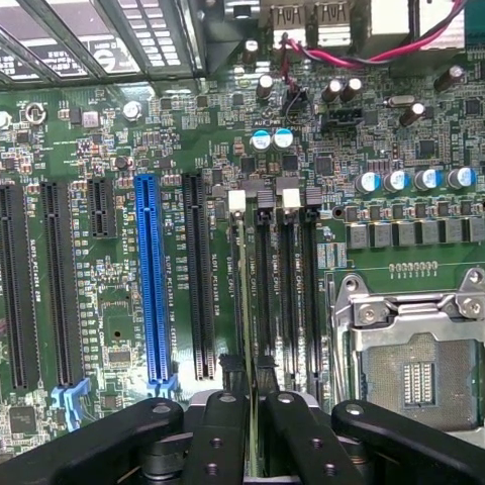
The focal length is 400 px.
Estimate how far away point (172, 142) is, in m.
0.175
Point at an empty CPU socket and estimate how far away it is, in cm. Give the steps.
Pixel: (416, 373)
Edge pixels: (367, 382), (468, 382)
Apparent span = 468 − 367 = 101 px
True span ≈ 4.6 cm
Depth = focal length × true span / apparent span = 400 × 4.6 / 101 = 18.2 cm
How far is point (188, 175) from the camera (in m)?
0.168
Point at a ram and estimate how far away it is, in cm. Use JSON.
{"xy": [245, 303], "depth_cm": 17.5}
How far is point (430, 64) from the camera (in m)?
0.160
